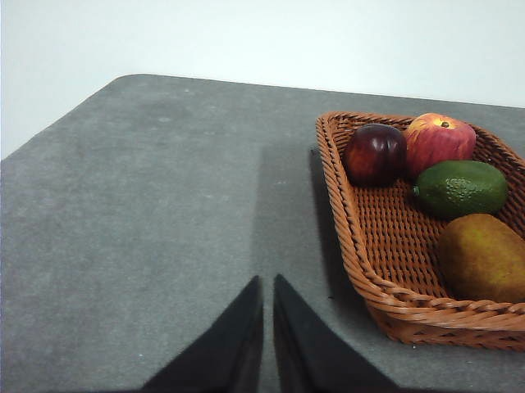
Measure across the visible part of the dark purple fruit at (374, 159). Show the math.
True span ≈ 6.3 cm
Edge pixels: (374, 124), (374, 186)
Span in pixels = 186 - 124 = 62 px
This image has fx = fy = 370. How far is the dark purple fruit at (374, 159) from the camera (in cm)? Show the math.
Distance = focal length · true span / span in pixels = 370 · 6.3 / 62 = 37.6 cm
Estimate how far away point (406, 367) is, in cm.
23.0
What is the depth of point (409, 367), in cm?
23.0
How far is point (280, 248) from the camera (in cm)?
31.4
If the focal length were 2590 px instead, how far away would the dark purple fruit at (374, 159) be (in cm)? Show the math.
Distance = focal length · true span / span in pixels = 2590 · 6.3 / 62 = 263.2 cm
